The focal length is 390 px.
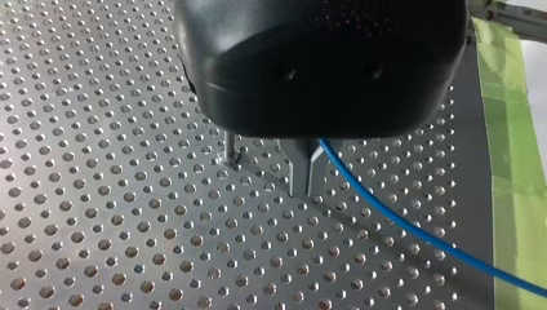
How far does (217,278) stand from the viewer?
27.6cm

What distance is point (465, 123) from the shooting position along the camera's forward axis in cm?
38.2

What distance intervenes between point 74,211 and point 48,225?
0.062ft

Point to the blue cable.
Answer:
[414,229]

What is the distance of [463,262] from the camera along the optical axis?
0.301 m

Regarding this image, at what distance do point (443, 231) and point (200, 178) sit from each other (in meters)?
0.199

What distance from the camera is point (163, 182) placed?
314 millimetres

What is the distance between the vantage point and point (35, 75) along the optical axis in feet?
1.172

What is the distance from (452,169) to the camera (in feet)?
1.147

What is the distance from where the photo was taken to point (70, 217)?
0.943 feet

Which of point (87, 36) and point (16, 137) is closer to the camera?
point (16, 137)

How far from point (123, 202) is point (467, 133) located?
1.026 ft

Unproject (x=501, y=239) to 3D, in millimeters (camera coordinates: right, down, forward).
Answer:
(179, 58, 316)

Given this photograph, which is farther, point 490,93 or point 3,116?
point 490,93

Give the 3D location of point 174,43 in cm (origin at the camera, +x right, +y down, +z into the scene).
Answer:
(-10.4, -12.5, 39.7)

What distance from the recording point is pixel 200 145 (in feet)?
1.096

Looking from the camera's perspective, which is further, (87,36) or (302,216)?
(87,36)

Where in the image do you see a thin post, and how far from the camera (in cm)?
(228, 151), 32.2 cm

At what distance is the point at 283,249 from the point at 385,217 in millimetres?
89
